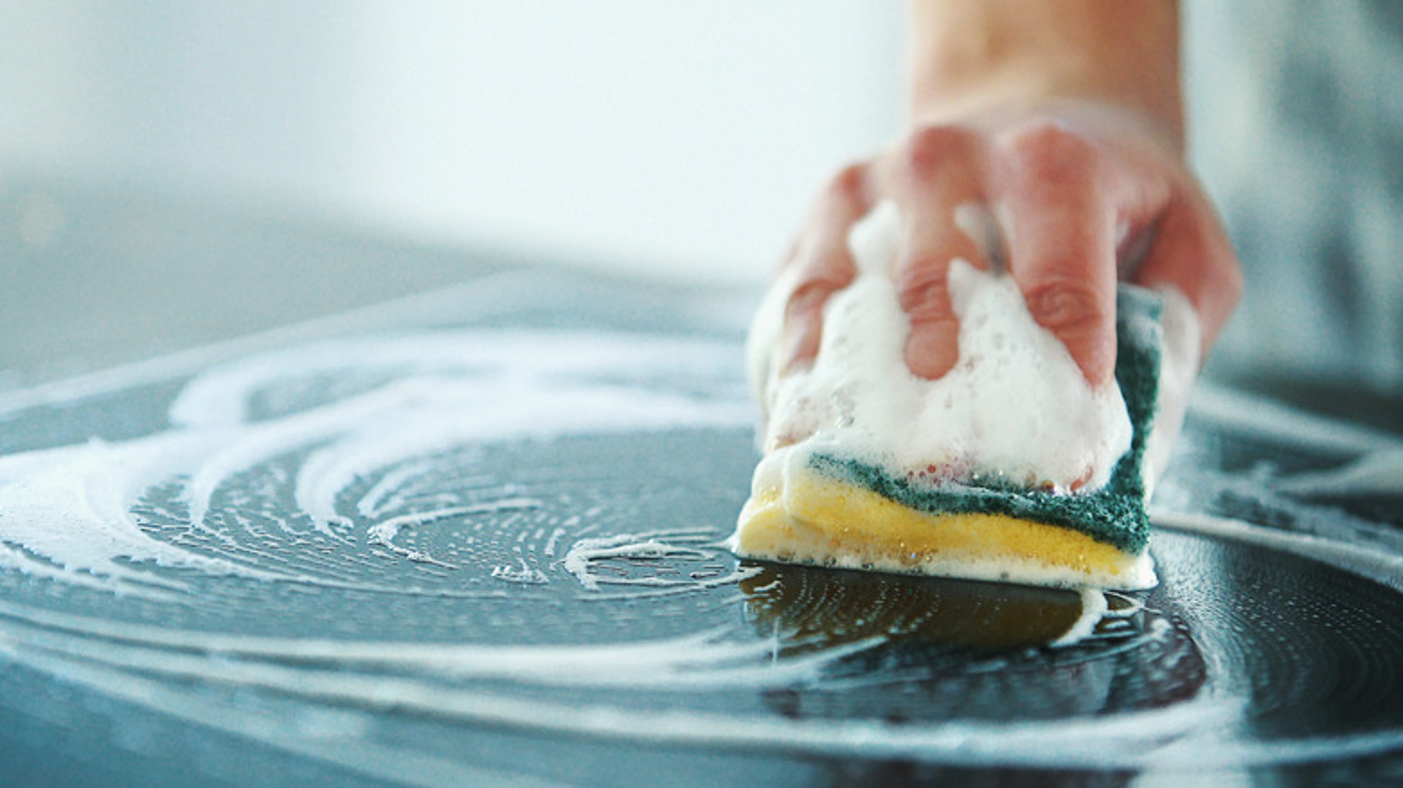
Along the camera's viewing axis, the sponge is 40.9 centimeters out.
